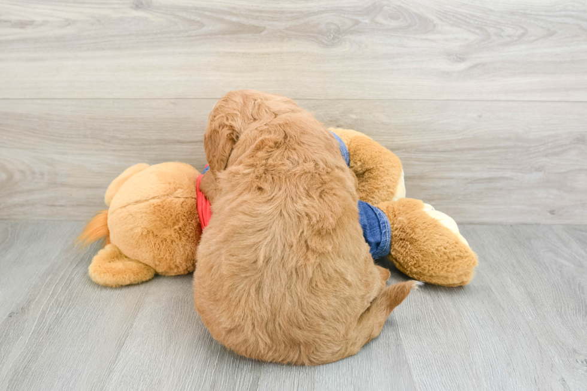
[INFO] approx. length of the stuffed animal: 43.8 centimeters
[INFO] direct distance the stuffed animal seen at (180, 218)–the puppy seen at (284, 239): 19.5 centimeters
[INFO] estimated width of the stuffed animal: 23.6 centimeters
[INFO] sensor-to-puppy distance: 44.8 centimeters
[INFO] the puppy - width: 15.2 centimeters
